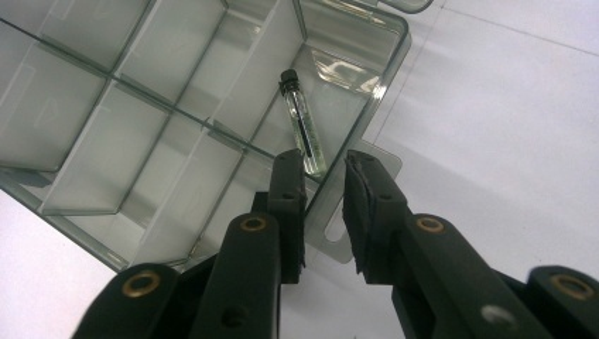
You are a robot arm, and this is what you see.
Q1. Are the camera and the spot at (334, 318) separated by more than 30 cm?
A1. no

Q2. Are the camera and the spot at (555, 103) separated by more than 20 cm?
A2. no

Q3. Are the camera and the spot at (143, 204) separated by more than 40 cm?
A3. no

Q4. Are the camera and the spot at (380, 297) separated by more than 30 cm?
A4. no

Q5. Are the camera and the spot at (259, 151) separated by more than 8 cm?
A5. yes

